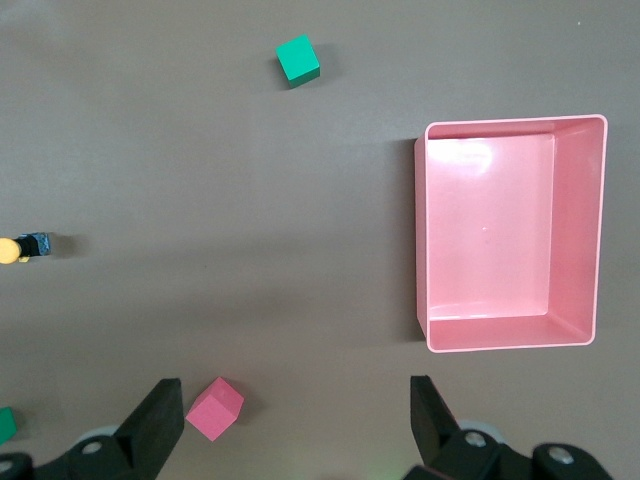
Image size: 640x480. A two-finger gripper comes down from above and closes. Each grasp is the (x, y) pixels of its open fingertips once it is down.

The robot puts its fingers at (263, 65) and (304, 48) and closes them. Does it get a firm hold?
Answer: No

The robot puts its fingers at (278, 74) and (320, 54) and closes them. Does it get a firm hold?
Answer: Yes

